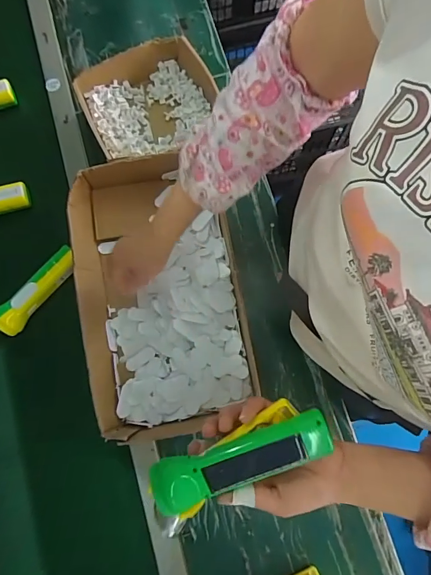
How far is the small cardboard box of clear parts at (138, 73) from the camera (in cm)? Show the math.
Endpoints: (88, 123), (201, 58)
Real span ≈ 22.8 cm
Span in pixels = sqrt((201 - 88)^2 + (123 - 58)^2) = 130 px
Focal length ≈ 380 px
Distance = focal length * real span / span in pixels = 380 * 22.8 / 130 = 66.6 cm
